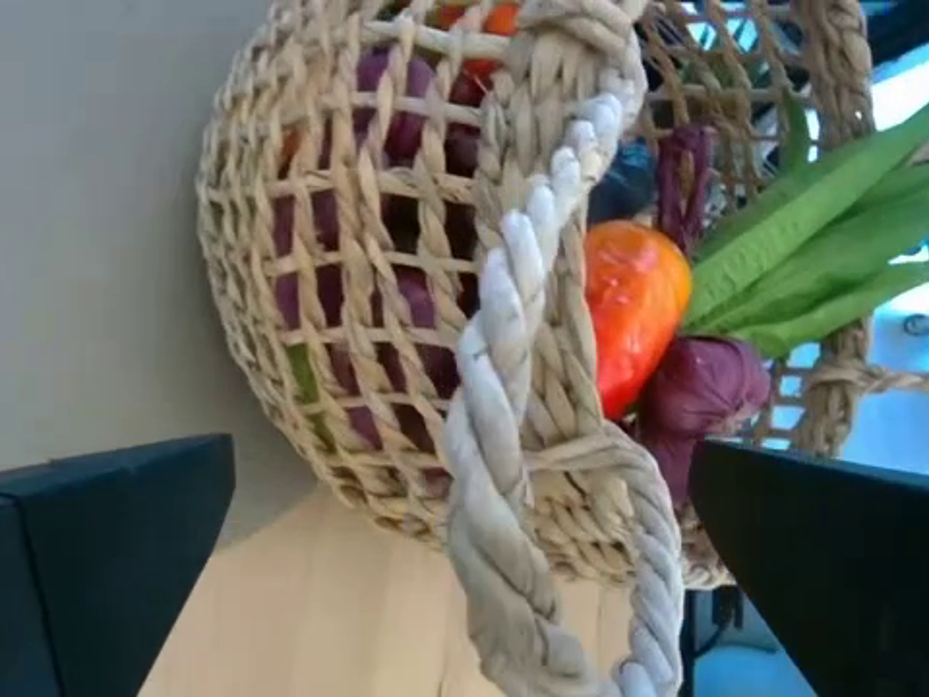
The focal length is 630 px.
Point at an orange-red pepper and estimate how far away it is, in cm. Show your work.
Position in the image: (637, 287)
Edge pixels: (637, 223), (637, 397)
Size in the image = 397 - 223 = 174 px
Physical size ≈ 7.5 cm
Distance = focal length · physical size / size in the image = 630 · 7.5 / 174 = 27.2 cm
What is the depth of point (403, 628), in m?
0.364
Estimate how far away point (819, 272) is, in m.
0.333
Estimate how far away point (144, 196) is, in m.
0.313
